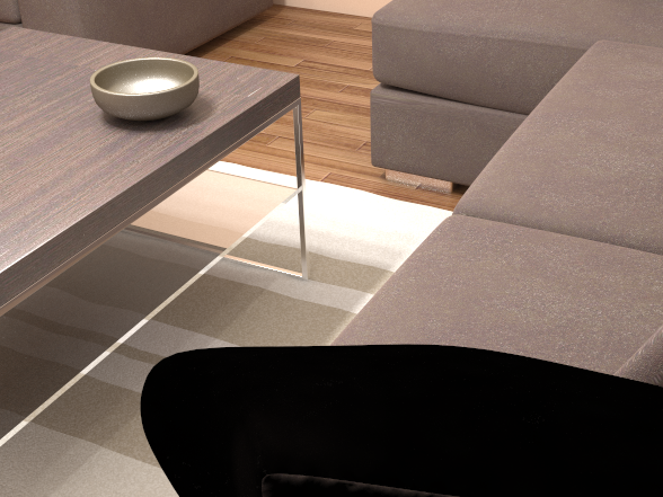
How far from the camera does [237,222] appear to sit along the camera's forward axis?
2300 mm

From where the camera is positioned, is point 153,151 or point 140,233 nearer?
point 153,151

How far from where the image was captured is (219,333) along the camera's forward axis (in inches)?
93.8

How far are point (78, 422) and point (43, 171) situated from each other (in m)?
0.55

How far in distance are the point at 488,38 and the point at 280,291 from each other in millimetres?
872

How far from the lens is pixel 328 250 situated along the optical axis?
2693 millimetres

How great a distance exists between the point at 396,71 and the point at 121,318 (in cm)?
121

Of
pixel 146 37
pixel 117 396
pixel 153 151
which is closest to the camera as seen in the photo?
pixel 153 151

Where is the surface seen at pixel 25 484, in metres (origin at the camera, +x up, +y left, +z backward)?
(-0.45, 0.59, -1.97)

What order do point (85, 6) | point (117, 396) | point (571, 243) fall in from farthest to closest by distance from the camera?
point (85, 6), point (117, 396), point (571, 243)

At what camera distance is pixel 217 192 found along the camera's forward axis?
2.44 meters

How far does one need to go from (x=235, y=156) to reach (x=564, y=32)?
1173mm

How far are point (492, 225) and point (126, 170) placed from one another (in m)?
0.69

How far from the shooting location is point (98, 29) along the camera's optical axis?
3.44 meters

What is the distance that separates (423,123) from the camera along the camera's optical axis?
9.41 ft

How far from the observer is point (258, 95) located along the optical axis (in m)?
2.19

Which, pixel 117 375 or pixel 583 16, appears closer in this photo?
pixel 117 375

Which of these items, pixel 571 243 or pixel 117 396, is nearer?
pixel 571 243

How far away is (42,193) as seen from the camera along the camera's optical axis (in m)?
1.82

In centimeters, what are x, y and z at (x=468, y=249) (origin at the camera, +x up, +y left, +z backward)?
(0, -22, -161)

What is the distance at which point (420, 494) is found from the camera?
1117mm

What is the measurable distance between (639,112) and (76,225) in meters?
1.12

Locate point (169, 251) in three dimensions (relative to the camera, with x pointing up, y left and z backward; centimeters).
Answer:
(-1, 35, -220)
